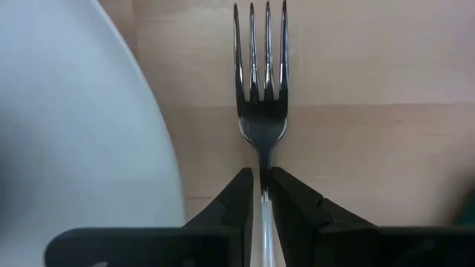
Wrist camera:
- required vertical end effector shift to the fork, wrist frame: 3 centimeters up
